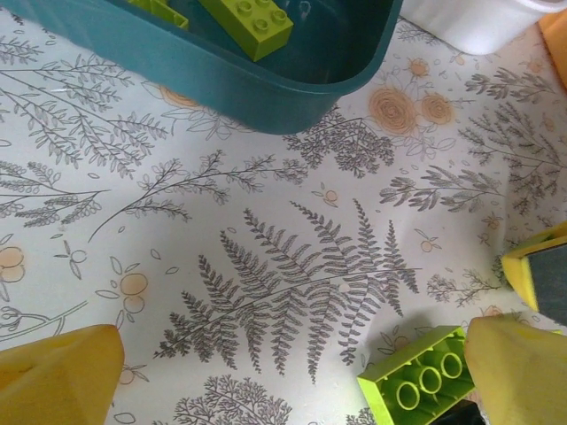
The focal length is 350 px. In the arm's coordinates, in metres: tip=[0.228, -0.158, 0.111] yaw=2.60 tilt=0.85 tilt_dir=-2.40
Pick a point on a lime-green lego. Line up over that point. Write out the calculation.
Lime-green lego: pixel (416, 384)
Spot straight below the gripper: (237, 340)
Gap right in the image ≈ 0.092 m
Gap up in the image ≈ -0.023 m
Image right, in the arm's axes = (cos(yaw), sin(yaw)) = (cos(2.60), sin(2.60)) = (-0.857, 0.516)
Image up, in the arm's axes = (-sin(yaw), cos(yaw)) = (-0.516, -0.857)
Move = gap right · image right + gap up · image up = 0.092 · (-0.857, 0.516) + (-0.023) · (-0.516, -0.857) = (-0.067, 0.067) m
New position = tip + move = (0.228, -0.158) + (-0.067, 0.067) = (0.161, -0.091) m
Length of the move = √((-0.067)² + 0.067²) = 0.095 m
Lined up before the move (within 0.02 m)? 0.095 ≥ 0.02, so no
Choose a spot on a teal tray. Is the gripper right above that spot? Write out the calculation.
Teal tray: pixel (278, 95)
Spot straight below the gripper: (237, 340)
Gap right in the image ≈ 0.006 m
Gap up in the image ≈ 0.110 m
Image right, in the arm's axes = (cos(yaw), sin(yaw)) = (cos(2.60), sin(2.60)) = (-0.857, 0.516)
Image up, in the arm's axes = (-sin(yaw), cos(yaw)) = (-0.516, -0.857)
Move = gap right · image right + gap up · image up = 0.006 · (-0.857, 0.516) + 0.110 · (-0.516, -0.857) = (-0.062, -0.091) m
New position = tip + move = (0.228, -0.158) + (-0.062, -0.091) = (0.166, -0.249) m
Length of the move = √((-0.062)² + (-0.091)²) = 0.110 m
Lined up (within 0.02 m)? 0.110 ≥ 0.02, so no
